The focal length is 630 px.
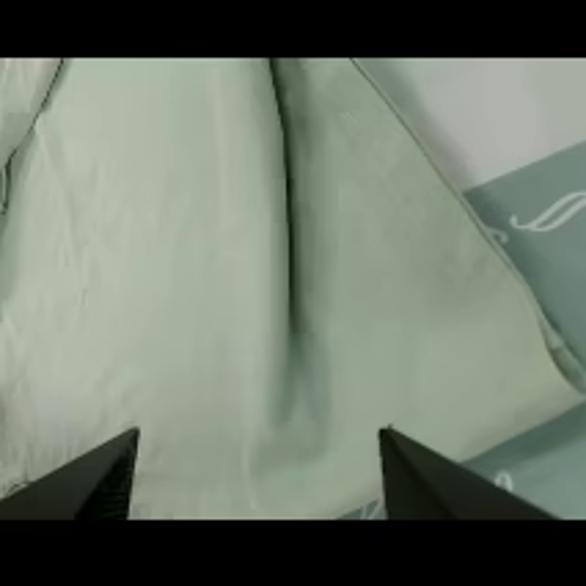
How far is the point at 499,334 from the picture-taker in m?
0.238

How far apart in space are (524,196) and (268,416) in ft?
0.548

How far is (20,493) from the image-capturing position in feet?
0.452

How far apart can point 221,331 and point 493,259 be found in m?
0.160

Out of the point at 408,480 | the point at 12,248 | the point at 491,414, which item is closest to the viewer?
the point at 408,480

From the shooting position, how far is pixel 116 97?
389mm

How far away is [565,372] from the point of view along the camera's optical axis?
0.742 feet

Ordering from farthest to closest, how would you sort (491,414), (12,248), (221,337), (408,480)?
(12,248), (221,337), (491,414), (408,480)

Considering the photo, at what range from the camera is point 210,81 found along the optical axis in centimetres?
33.0

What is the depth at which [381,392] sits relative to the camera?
0.916 feet

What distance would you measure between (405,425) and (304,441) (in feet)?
0.212

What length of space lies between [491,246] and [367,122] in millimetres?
76

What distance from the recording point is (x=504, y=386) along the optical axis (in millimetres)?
239

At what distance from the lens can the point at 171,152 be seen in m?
0.359

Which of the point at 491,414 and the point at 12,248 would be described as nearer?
the point at 491,414

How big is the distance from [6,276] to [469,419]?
0.418 meters

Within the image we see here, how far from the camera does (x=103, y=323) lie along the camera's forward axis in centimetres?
42.6

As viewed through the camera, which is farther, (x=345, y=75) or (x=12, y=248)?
(x=12, y=248)

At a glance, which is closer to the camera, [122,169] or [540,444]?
[540,444]

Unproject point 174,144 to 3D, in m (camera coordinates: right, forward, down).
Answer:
(-0.067, 0.357, -0.084)

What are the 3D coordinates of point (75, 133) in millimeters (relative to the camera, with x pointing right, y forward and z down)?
(-148, 428, -109)

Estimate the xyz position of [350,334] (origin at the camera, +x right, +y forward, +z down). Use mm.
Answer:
(26, 288, 19)
